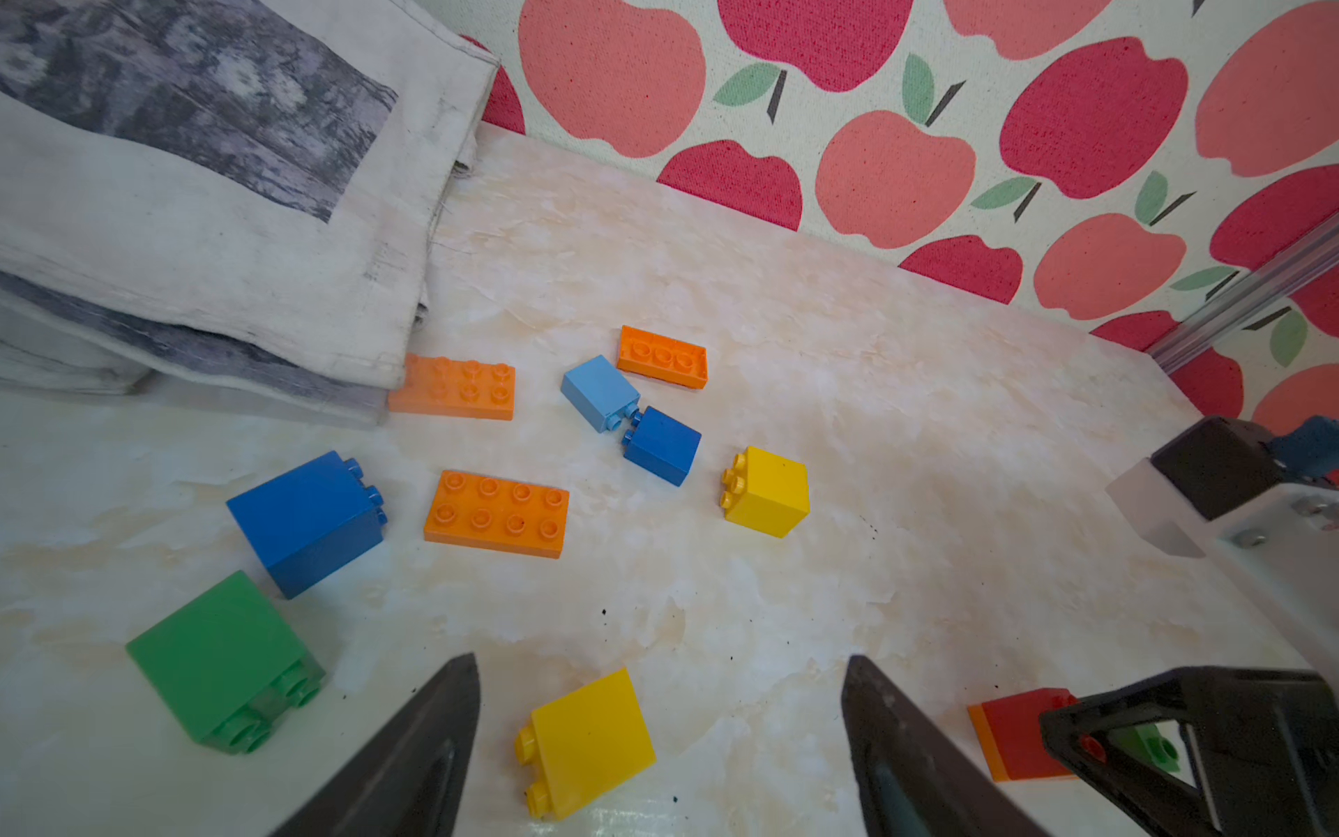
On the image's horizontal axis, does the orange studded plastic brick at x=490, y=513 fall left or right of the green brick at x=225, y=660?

right

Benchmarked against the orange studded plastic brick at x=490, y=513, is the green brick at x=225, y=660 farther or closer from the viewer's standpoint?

closer

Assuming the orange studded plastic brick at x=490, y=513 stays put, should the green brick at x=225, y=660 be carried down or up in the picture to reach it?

up

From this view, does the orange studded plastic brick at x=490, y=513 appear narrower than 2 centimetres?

no

